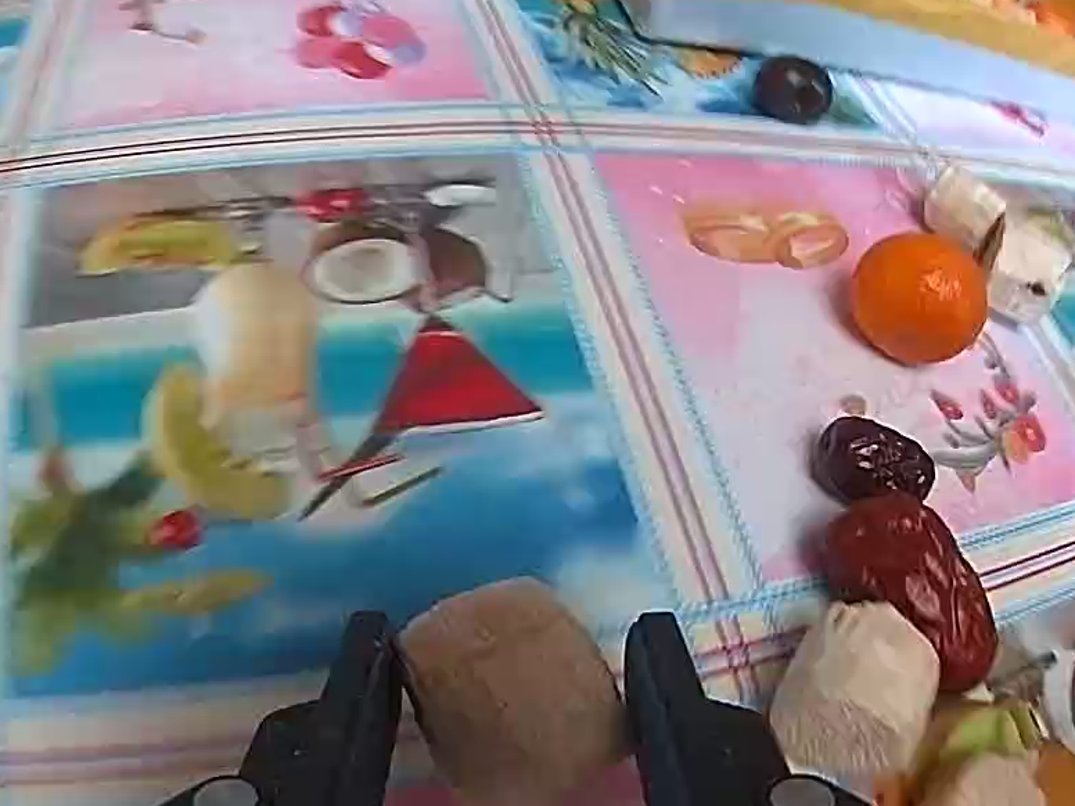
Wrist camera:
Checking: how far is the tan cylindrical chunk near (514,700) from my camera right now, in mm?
110
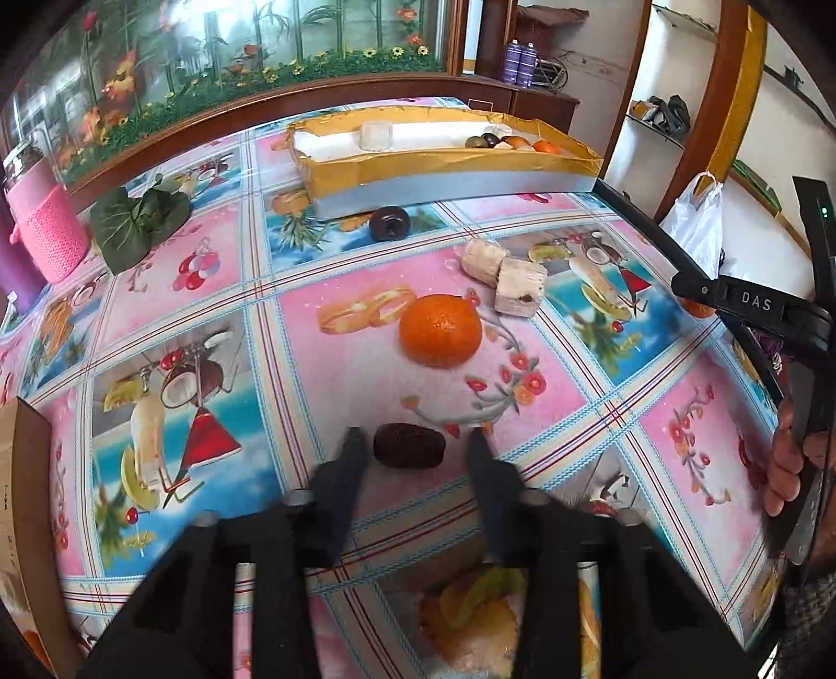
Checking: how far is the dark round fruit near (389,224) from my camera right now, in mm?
192
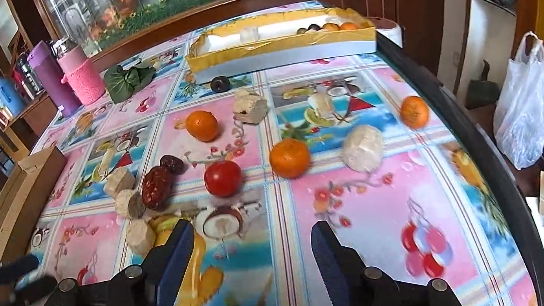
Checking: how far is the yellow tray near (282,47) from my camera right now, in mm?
310
